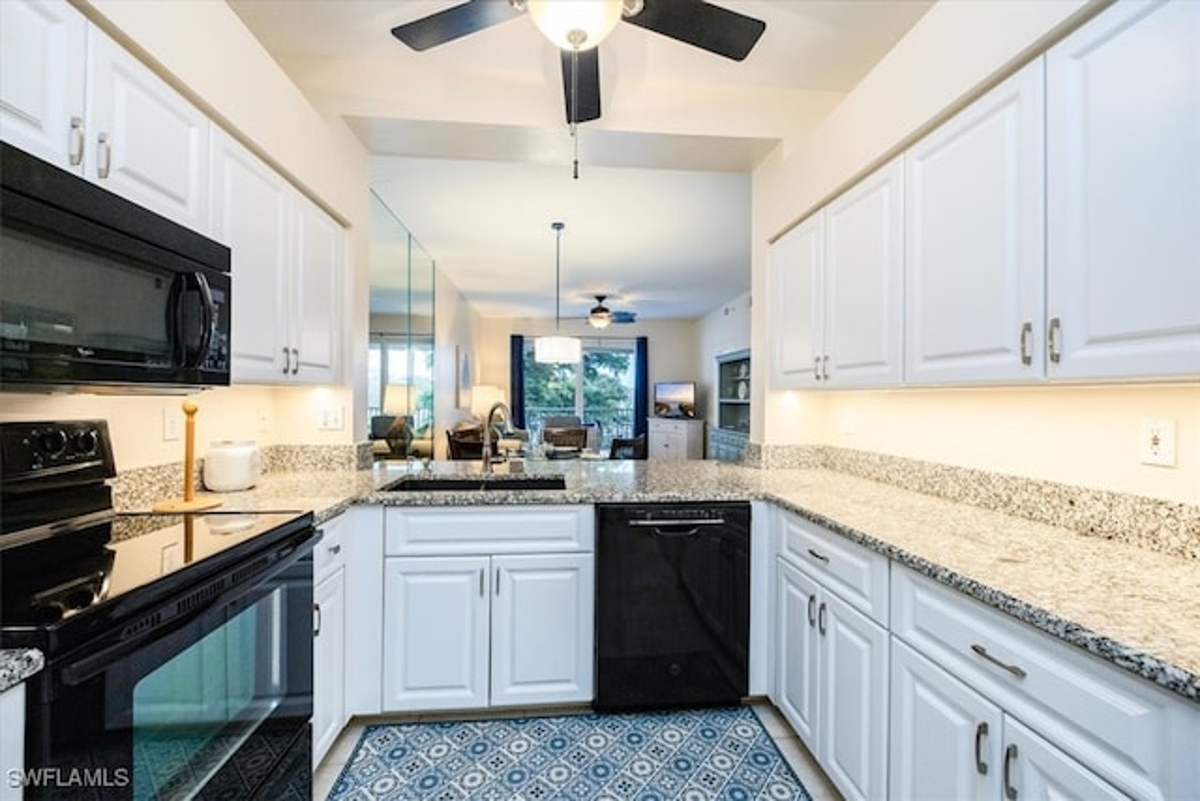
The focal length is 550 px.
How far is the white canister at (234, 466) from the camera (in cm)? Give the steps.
Opposite edges: (202, 466), (260, 466)
Physical span ≈ 20.7 cm
Apparent span = 260 − 202 = 58 px
Distance = focal length × physical span ÷ apparent span = 550 × 20.7 ÷ 58 = 196.3 cm
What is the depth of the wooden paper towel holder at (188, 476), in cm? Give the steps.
Opposite edges: (183, 401), (205, 509)
Physical span ≈ 33.8 cm
Apparent span = √((205 − 183)² + (509 − 401)²) = 110 px
Distance = focal length × physical span ÷ apparent span = 550 × 33.8 ÷ 110 = 169.0 cm
